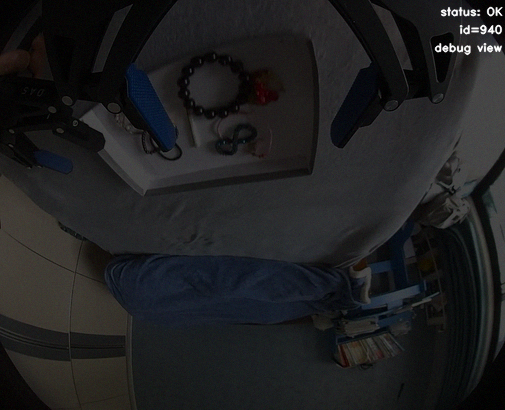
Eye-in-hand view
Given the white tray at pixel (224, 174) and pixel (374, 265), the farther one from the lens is pixel (374, 265).
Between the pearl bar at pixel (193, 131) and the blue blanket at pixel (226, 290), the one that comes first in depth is the pearl bar.
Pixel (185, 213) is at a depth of 455 millimeters.
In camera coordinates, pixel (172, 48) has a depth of 141 millimeters.
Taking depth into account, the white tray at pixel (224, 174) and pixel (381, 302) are 1348 millimeters apart.
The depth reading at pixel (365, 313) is 961 millimeters.
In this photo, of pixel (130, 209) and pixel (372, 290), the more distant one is pixel (372, 290).
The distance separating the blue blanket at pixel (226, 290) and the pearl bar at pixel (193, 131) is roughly 779 millimeters.
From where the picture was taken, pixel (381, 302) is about 970 millimeters away.
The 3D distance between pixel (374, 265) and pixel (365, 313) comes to 578 millimeters.
